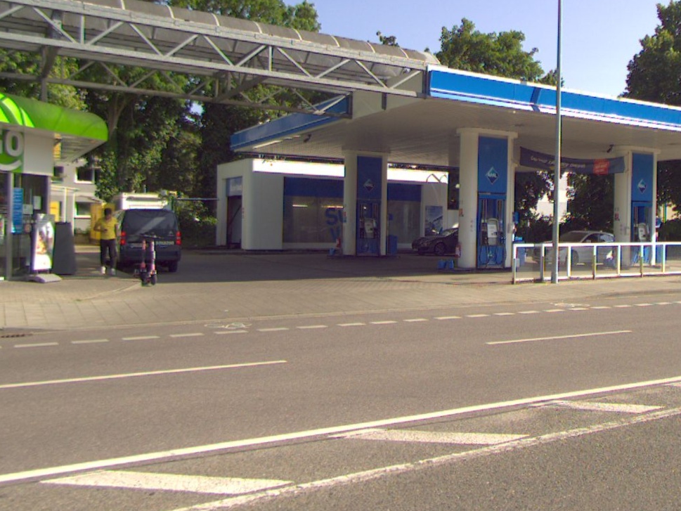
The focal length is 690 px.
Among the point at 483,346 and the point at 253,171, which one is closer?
the point at 483,346

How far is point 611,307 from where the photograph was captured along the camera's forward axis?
1341cm

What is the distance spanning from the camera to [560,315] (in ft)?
39.1

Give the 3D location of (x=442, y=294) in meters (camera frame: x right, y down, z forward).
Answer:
(2.34, 0.84, 15.76)

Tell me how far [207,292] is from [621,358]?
370 inches

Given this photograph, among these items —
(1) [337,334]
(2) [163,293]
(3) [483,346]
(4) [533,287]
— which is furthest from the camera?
(4) [533,287]

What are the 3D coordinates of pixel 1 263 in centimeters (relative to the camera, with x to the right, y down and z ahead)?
(-765, 16, 1653)

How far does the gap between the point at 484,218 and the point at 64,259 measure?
42.9ft

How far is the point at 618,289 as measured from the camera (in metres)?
17.7

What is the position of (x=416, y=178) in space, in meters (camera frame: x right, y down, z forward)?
(4.35, -4.21, 39.09)

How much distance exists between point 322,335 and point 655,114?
670 inches

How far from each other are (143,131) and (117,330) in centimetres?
3331

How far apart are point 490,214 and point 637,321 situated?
42.0 feet

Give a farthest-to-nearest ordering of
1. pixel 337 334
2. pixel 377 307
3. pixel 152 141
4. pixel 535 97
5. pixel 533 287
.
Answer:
pixel 152 141
pixel 535 97
pixel 533 287
pixel 377 307
pixel 337 334

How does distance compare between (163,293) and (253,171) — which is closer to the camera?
(163,293)

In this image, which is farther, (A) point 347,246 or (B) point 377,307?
(A) point 347,246

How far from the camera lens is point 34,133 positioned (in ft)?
56.4

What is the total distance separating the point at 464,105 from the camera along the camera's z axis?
65.2ft

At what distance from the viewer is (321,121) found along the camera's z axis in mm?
24412

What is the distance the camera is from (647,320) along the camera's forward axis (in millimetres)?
11270

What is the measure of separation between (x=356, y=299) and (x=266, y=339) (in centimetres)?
565

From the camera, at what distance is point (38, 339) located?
9.80 meters

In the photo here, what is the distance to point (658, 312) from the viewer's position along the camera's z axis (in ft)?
40.9
